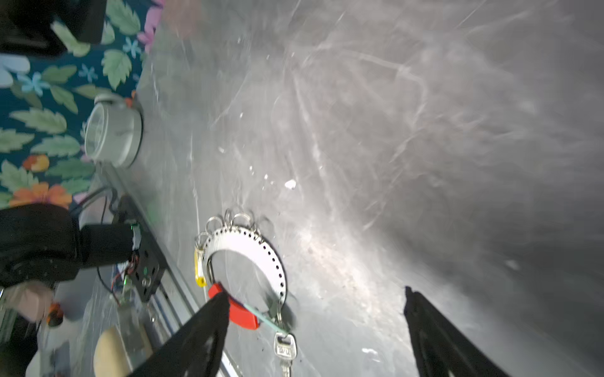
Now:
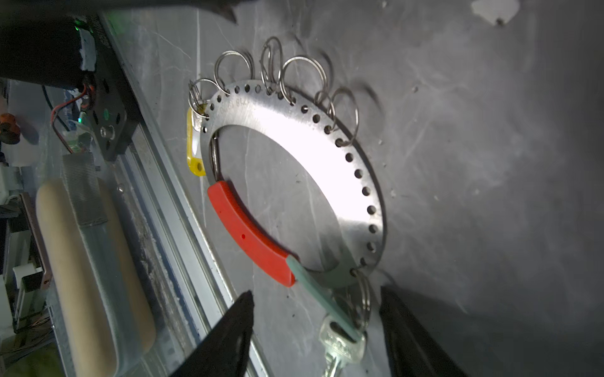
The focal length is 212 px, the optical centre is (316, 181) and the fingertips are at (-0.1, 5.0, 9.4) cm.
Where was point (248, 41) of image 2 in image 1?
[220, 210]
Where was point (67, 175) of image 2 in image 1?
[119, 319]
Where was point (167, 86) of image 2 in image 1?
[182, 242]
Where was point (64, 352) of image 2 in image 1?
out of view
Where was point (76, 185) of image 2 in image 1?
[124, 326]
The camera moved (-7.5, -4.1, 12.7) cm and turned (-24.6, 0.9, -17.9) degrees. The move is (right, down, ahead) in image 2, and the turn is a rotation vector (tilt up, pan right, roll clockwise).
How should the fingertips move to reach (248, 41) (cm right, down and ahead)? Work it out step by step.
Same point in image 1: (220, 210)
Lens distortion: small, but non-square pixels can throw off triangulation
Depth by eye ~ 12.3 cm
Right of the camera ~ -4.0 cm
Down from the camera ~ -7.7 cm
From the fingertips = (right, down, depth) - fingertips = (-4.0, -7.7, 12.3) - (-0.1, 5.0, 9.4) = (-3.9, -12.7, 2.9) cm
Between the fingers? no
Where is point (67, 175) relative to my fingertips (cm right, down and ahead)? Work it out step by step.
Same point in image 1: (119, 319)
Lens distortion: small
Without the rotation = (119, 319) rotated by (24.6, -0.9, 17.9) degrees = (117, 157)
Disparity in x = 117 - 67 = 50 px
Pixels from centre = 117 - 316 = -199 px
Depth = (focal length * move right - pixels from centre * move ahead) / disparity = (212 * (-7.5) - (-199) * 12.7) / 50 = (-1590 - (-2527.3)) / 50 = 937.3 / 50 = 18.7 cm
Right of the camera = (x - centre x) * depth / focal length = (67 - 316) * 18.7 / 212 = -22.0 cm
Down from the camera = (y - centre y) * depth / focal length = (175 - 181) * 18.7 / 212 = -0.5 cm
From the fingertips = (right, down, depth) - fingertips = (-22.0, -0.5, 18.7) - (-0.1, 5.0, 9.4) = (-21.9, -5.5, 9.3) cm
Between the fingers? no
